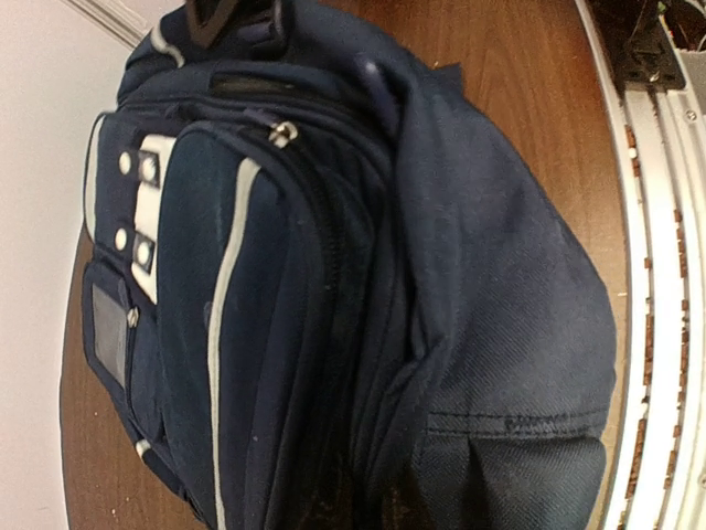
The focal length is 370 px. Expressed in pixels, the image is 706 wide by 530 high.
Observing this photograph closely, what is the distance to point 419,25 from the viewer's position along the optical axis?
0.31 meters

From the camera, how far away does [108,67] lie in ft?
1.66

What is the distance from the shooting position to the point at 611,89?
233 millimetres

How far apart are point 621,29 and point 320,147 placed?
1.041 ft

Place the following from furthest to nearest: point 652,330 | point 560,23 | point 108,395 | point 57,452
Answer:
point 57,452
point 108,395
point 560,23
point 652,330

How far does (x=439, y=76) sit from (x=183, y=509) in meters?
0.49

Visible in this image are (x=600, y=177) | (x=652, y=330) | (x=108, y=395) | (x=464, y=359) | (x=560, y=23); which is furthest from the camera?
(x=108, y=395)

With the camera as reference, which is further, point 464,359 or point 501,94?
point 501,94

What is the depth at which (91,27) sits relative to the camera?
449mm

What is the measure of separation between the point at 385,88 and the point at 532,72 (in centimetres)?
21.0

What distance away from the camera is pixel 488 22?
0.29 m

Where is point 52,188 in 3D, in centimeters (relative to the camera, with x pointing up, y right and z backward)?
(14.3, -50.4, -44.7)

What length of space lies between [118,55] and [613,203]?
0.80 metres

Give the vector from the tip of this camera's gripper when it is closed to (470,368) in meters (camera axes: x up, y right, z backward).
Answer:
(0.022, 0.035, -0.026)

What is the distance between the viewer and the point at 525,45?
268 mm

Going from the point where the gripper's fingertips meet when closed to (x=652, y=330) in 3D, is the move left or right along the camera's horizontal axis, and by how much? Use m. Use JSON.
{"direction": "right", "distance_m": 0.197}

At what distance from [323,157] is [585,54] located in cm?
28.2

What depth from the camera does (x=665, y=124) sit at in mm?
211

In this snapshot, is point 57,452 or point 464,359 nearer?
point 464,359

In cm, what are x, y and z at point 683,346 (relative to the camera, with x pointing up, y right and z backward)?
(-4.8, 22.0, -18.6)

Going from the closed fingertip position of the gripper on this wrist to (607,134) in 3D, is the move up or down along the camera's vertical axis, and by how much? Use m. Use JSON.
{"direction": "up", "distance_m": 0.163}

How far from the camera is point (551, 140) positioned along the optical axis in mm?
247

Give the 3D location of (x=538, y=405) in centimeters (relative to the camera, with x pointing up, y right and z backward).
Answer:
(-4.5, 6.1, -11.3)

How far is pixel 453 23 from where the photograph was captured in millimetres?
299

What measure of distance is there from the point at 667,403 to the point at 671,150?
0.19 meters

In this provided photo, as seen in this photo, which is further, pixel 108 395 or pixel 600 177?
pixel 108 395

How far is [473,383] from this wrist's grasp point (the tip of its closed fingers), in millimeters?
47
